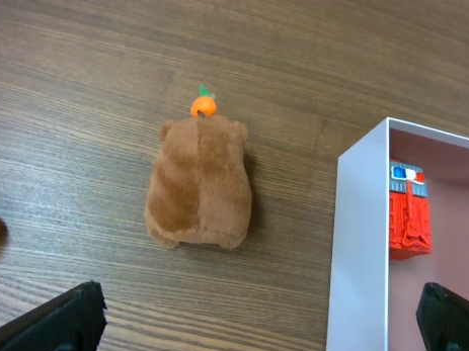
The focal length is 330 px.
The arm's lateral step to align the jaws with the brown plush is 4.3 cm to the left.
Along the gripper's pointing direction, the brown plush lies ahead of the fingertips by 12.0 cm.
